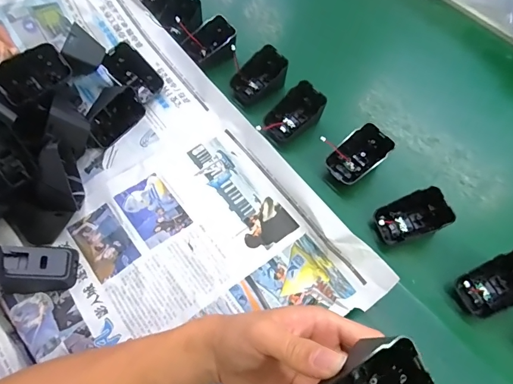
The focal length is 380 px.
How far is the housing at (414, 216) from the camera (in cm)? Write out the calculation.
Edge pixels: (377, 234), (446, 202)
Real size ≈ 7.9 cm
Apparent size = √((446 − 377)² + (234 − 202)²) = 76 px
Distance from the camera = focal length × real size / apparent size = 380 × 7.9 / 76 = 39.5 cm
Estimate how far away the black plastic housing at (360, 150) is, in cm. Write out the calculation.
Edge pixels: (334, 179), (382, 132)
Real size ≈ 7.4 cm
Apparent size = √((382 − 334)² + (179 − 132)²) = 67 px
Distance from the camera = focal length × real size / apparent size = 380 × 7.4 / 67 = 42.0 cm
